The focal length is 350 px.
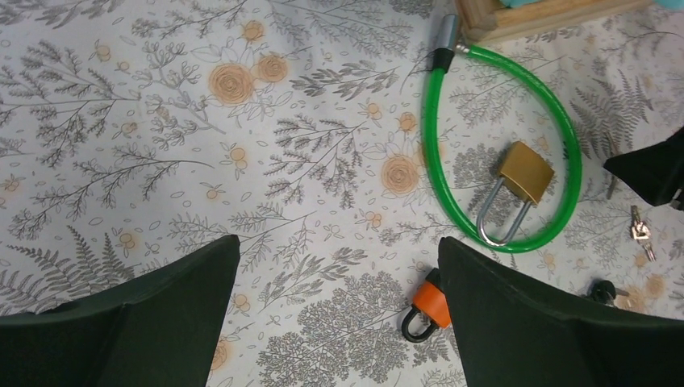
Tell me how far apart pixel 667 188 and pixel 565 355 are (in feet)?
1.254

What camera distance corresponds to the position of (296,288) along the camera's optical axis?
1.047ft

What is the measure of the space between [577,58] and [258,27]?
369 millimetres

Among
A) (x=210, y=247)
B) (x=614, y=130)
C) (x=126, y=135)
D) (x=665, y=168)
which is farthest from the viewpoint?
(x=614, y=130)

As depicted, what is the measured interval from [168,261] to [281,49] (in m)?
0.218

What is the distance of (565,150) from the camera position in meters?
0.398

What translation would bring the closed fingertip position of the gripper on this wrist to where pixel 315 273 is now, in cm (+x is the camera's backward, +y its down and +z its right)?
(-17.5, 5.3, -2.4)

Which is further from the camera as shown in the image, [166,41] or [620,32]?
[620,32]

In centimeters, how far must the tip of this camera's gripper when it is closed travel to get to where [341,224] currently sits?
18.3

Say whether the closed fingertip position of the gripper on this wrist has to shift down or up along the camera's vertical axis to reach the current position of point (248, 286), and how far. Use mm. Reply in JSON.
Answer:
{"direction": "down", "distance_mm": 61}

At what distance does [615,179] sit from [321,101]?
36.4 cm

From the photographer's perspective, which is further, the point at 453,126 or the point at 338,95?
the point at 453,126

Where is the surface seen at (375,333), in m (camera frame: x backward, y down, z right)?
(-0.333, 0.131, 0.031)

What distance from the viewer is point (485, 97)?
1.237 feet

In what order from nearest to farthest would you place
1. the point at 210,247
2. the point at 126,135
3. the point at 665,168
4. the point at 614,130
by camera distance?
the point at 210,247 < the point at 126,135 < the point at 665,168 < the point at 614,130

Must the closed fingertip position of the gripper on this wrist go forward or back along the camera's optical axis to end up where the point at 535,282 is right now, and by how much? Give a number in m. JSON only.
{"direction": "back", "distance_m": 0.056}

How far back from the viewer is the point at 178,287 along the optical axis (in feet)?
0.312

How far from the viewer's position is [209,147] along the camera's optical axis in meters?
0.309

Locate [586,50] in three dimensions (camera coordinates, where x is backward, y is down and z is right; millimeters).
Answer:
(-414, -177, 293)

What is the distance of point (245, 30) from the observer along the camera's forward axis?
0.323 meters

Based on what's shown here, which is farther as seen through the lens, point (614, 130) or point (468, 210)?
point (614, 130)

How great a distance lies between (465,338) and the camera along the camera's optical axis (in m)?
0.117

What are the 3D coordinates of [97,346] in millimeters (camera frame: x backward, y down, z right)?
(-63, 28, -46)

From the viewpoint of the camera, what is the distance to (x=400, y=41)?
358 millimetres

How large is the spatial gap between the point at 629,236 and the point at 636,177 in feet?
0.290

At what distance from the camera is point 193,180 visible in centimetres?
30.4

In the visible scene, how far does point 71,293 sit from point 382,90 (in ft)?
1.076
